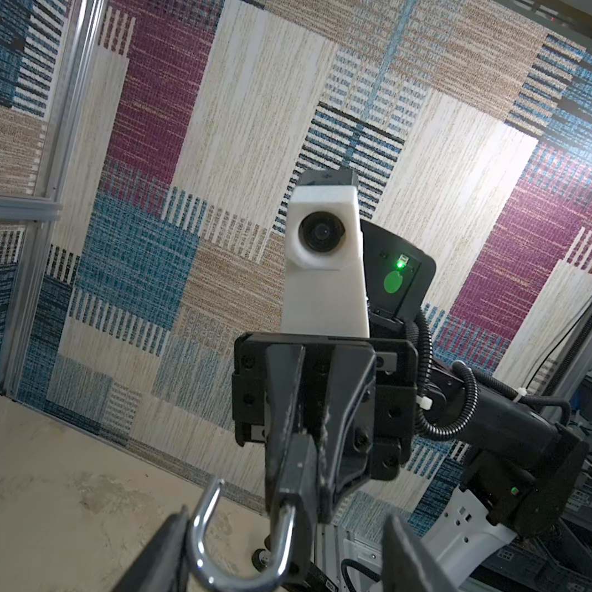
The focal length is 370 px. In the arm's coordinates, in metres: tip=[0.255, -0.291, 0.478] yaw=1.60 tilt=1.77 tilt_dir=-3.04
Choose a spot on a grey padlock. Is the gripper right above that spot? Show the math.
Grey padlock: at (299, 460)
Spot straight below the gripper: (276, 550)
Offset right in the picture ≈ 0.005 m
Offset up in the picture ≈ 0.028 m
Picture right, in the arm's axes = (cos(yaw), sin(yaw)) = (cos(1.60), sin(1.60)) = (-0.029, 1.000)
Picture up, in the arm's axes = (-sin(yaw), cos(yaw)) = (-1.000, -0.029)
Move = offset right × picture right + offset up × picture up = 0.005 × (-0.029, 1.000) + 0.028 × (-1.000, -0.029) = (-0.028, 0.004) m
Goal = tip + move = (0.255, -0.291) + (-0.028, 0.004) = (0.227, -0.287) m
Length of the move = √((-0.028)² + 0.004²) = 0.028 m
Lined up (within 0.02 m)? 0.028 ≥ 0.02, so no
